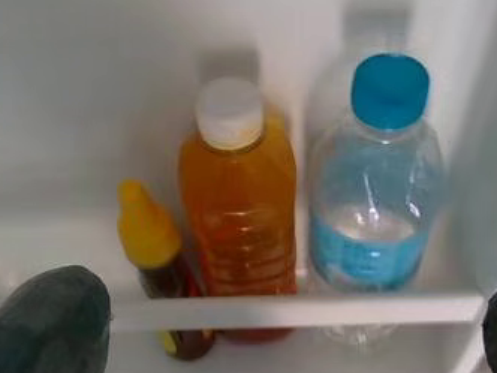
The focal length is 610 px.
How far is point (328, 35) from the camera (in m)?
0.253
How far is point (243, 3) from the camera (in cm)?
23.9
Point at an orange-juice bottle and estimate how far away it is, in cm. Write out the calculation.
Pixel: (238, 205)
Opposite edges: (181, 187), (295, 187)
Span in the image = 295 − 181 = 114 px
True span ≈ 5.5 cm
Distance from the camera = focal length × true span / span in the image = 610 × 5.5 / 114 = 29.4 cm
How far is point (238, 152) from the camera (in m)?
0.262
